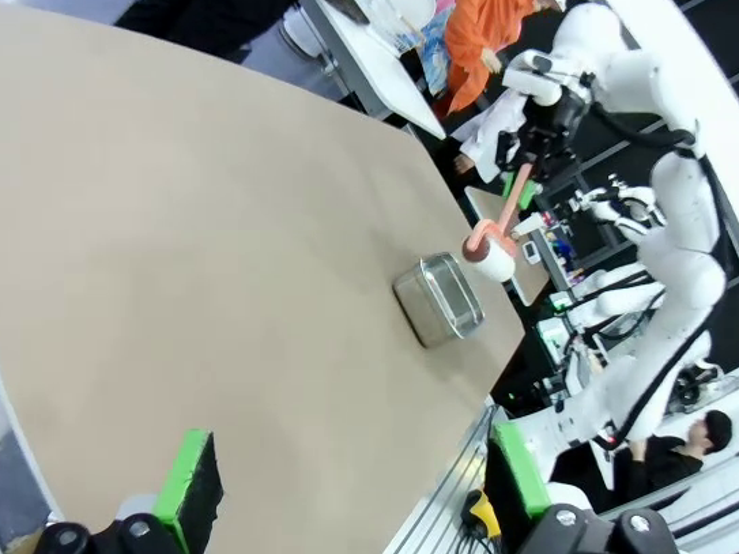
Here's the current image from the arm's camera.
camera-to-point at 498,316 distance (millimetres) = 1092
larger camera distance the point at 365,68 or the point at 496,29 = point at 496,29
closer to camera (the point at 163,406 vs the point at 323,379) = point at 163,406
